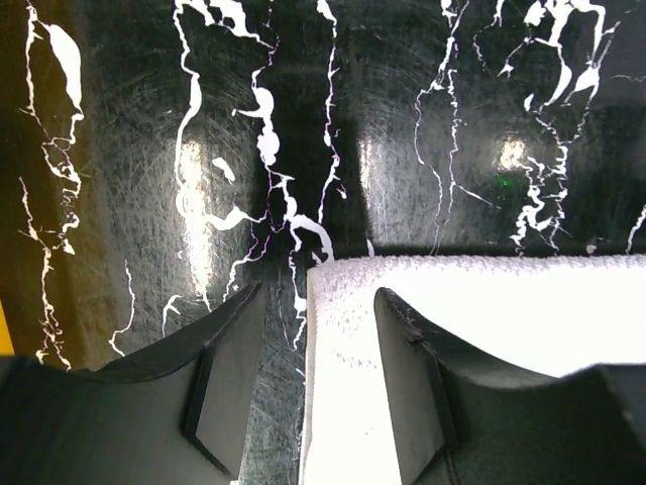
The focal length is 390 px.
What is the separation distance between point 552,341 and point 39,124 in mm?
234

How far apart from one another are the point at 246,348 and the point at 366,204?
0.256 ft

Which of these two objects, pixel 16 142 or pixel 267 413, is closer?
pixel 16 142

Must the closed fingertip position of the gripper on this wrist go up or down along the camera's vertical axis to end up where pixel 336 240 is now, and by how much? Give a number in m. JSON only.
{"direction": "up", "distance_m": 0.022}

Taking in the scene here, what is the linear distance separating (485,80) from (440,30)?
0.025 meters

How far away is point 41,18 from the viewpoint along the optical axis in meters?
0.132

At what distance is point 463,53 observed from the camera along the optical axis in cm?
14.6

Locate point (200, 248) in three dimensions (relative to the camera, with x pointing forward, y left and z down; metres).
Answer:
(0.165, 0.052, 0.001)

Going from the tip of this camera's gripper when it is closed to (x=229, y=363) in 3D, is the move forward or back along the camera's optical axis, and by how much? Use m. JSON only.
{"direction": "back", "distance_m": 0.053}

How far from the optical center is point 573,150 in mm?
162

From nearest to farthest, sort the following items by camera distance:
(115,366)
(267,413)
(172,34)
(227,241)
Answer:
(115,366), (172,34), (227,241), (267,413)

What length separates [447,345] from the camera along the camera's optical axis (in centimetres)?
8.9

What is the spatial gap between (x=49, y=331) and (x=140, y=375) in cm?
14.7

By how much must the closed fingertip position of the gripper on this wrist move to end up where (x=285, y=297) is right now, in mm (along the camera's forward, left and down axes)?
(26, 16, 4)

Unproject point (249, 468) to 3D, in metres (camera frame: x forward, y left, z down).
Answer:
(0.210, 0.040, 0.119)

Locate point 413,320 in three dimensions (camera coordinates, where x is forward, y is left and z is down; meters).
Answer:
(0.106, -0.024, 0.020)

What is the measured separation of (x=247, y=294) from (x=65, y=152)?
0.092 metres

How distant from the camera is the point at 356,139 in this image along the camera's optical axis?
0.154 m

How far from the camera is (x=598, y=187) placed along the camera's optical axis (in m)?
0.169

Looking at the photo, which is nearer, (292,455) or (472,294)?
(472,294)

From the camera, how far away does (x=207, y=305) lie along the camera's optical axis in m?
0.174

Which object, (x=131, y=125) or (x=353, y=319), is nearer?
(x=131, y=125)

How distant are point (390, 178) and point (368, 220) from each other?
0.020 m

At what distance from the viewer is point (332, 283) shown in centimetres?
17.1

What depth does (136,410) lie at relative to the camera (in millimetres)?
51

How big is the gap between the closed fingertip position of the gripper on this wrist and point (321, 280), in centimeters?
2.2

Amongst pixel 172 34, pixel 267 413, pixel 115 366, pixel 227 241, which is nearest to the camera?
pixel 115 366
